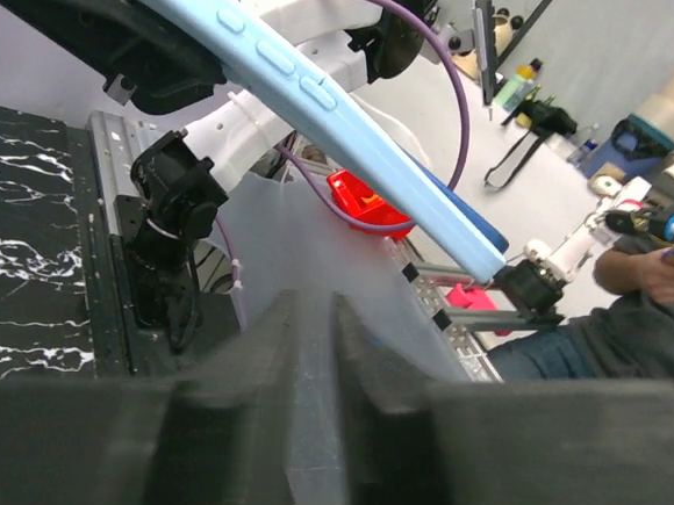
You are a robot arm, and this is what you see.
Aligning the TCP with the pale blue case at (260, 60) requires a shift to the left.
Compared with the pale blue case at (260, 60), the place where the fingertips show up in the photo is lower.
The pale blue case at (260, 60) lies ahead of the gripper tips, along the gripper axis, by 33 mm.
